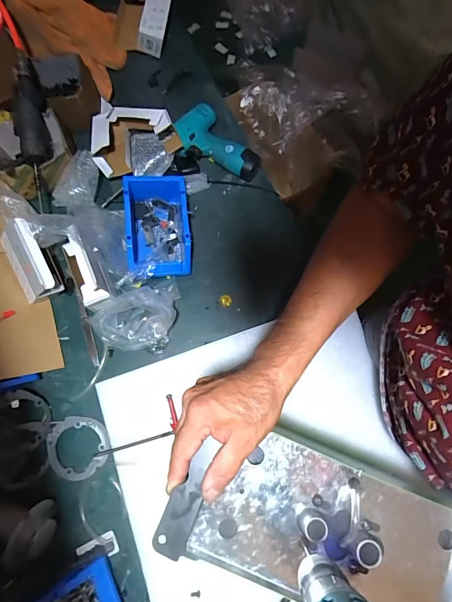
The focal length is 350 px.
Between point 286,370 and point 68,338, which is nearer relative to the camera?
point 286,370

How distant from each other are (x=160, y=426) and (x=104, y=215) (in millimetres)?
416

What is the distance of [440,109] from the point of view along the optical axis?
0.870 ft

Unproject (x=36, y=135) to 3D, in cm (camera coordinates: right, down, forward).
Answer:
(-34.9, -30.7, 65.5)

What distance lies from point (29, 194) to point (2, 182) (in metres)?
0.050

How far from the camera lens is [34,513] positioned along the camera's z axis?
21.86 inches

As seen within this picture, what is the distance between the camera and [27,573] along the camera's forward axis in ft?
1.793

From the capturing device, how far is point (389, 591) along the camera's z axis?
36.6 centimetres

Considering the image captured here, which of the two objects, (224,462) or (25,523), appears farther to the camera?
(25,523)

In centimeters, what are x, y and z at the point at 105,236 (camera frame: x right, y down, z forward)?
(-22.8, -12.1, 67.2)

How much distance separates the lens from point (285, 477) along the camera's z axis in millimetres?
383

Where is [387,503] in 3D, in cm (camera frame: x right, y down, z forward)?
(17.4, 21.9, 38.4)

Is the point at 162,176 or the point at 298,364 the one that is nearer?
the point at 298,364

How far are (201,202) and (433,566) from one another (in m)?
0.662

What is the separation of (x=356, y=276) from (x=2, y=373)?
577 mm

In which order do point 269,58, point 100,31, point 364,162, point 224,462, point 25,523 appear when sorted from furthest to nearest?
point 269,58
point 364,162
point 100,31
point 25,523
point 224,462

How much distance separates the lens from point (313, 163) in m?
1.321

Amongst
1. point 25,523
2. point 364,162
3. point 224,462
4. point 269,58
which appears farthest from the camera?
point 269,58

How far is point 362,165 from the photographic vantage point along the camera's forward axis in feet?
3.820

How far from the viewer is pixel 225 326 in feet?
2.234

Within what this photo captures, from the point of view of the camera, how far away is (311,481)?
1.257 feet

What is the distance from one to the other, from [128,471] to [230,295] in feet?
1.198

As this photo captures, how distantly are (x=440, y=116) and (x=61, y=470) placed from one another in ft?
2.347
